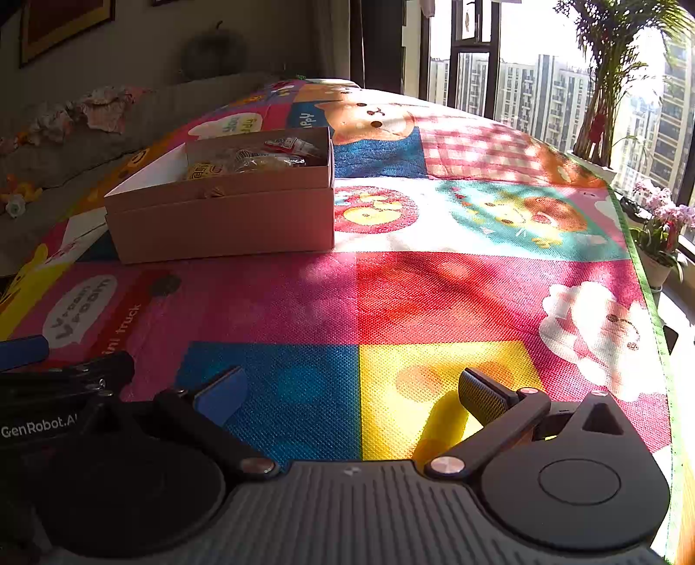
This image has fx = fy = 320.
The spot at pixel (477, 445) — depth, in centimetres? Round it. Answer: 6 centimeters
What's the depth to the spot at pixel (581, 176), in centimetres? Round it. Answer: 41 centimeters
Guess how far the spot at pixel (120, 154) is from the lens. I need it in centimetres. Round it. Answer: 109 centimeters
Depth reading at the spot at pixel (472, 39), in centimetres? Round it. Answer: 221 centimeters
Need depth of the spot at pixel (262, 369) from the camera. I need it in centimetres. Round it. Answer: 16 centimeters
